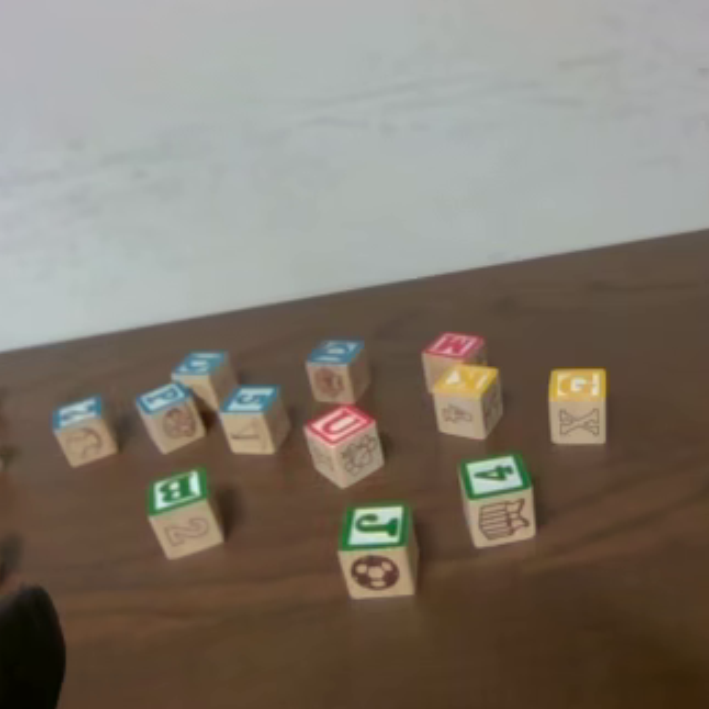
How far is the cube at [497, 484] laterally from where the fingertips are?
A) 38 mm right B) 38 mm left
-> A)
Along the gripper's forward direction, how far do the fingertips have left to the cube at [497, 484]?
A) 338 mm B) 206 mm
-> B)
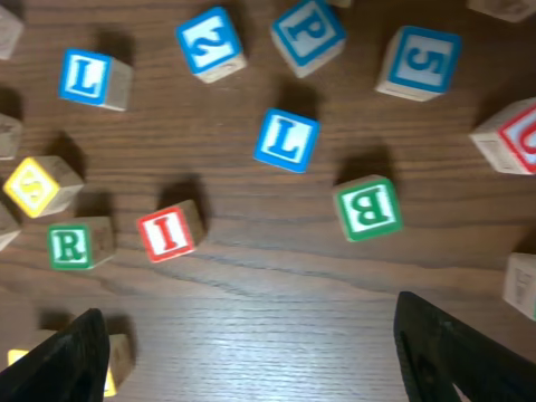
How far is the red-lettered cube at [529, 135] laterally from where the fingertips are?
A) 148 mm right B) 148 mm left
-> A)
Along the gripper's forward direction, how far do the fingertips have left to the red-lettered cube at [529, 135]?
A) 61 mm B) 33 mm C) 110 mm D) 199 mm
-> C)
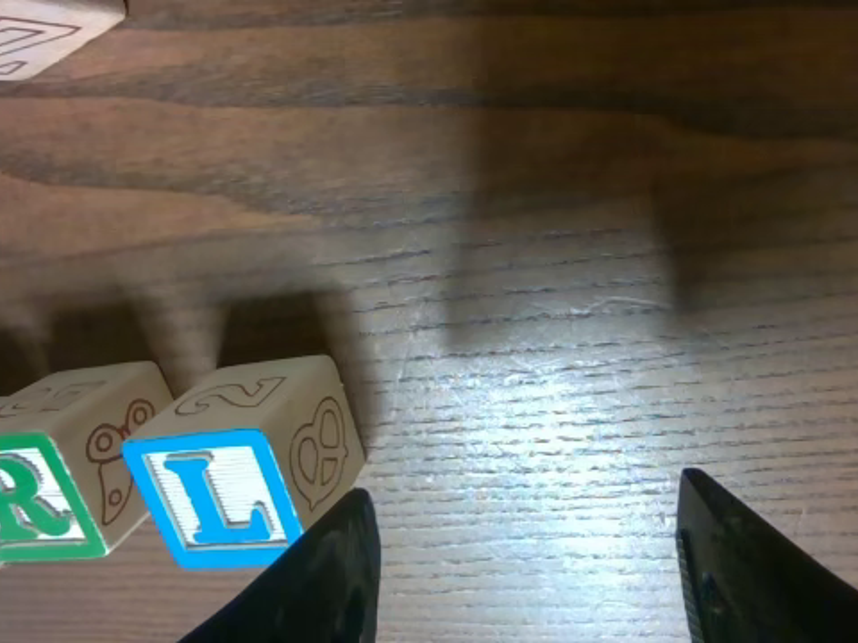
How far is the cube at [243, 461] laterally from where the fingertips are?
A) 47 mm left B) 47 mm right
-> A)
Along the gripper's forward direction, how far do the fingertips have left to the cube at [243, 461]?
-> 10 mm
